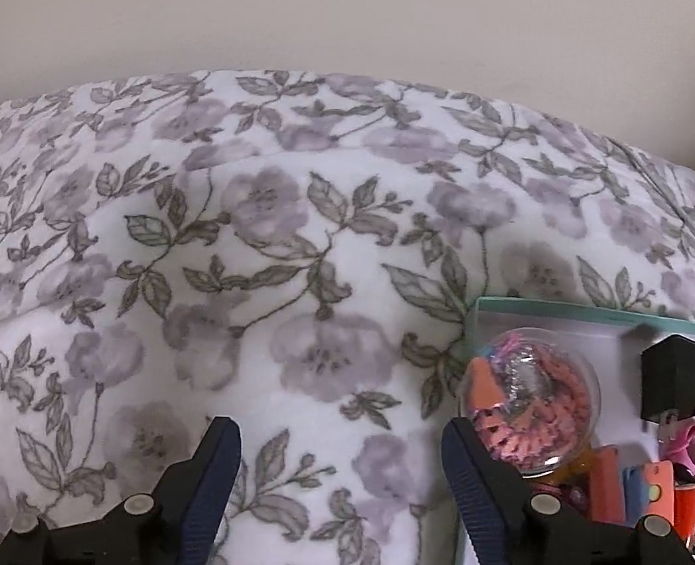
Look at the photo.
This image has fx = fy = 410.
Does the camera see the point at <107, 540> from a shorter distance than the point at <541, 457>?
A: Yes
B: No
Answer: A
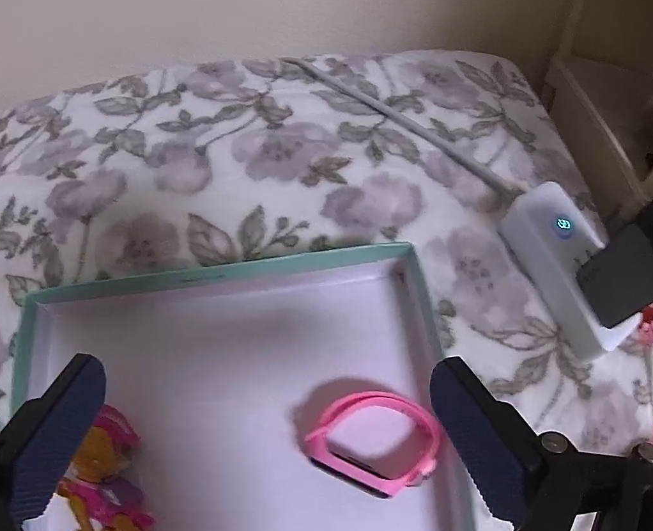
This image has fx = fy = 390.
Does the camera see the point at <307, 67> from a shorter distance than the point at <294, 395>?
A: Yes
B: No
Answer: B
